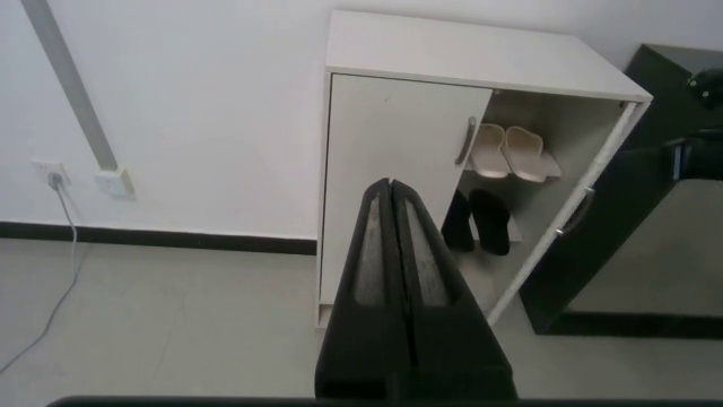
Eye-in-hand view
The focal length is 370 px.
d_depth(point (246, 196), point (349, 32)) ... 16.3in.
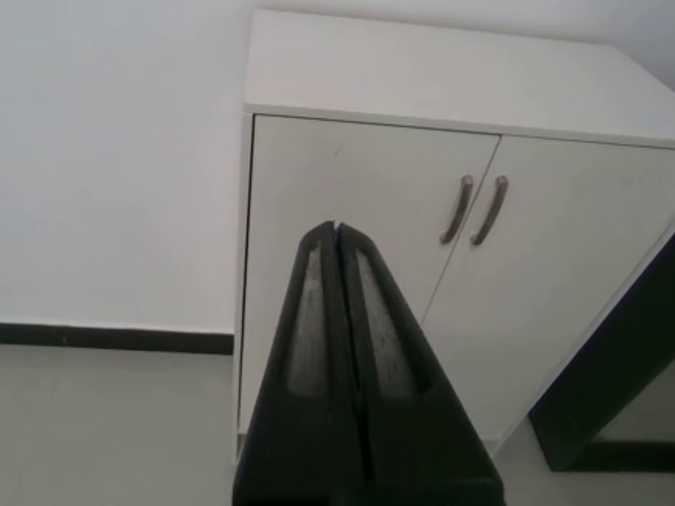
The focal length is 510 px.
d_depth(point (96, 149), point (443, 249)) ... 6.2in.
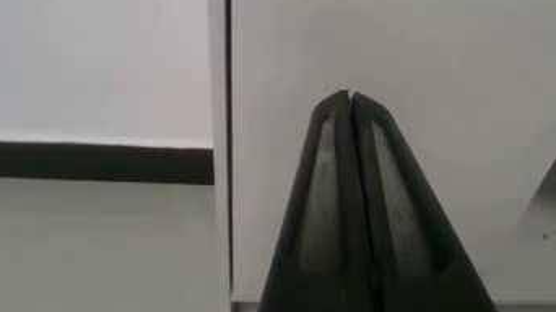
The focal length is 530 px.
d_depth(point (93, 228), point (534, 184)) ... 12.7in.
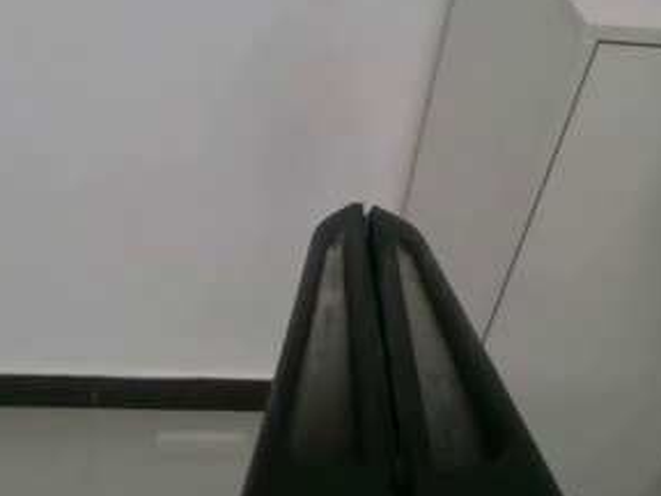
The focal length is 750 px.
d_depth(point (47, 308), point (30, 5)) ... 10.0in.
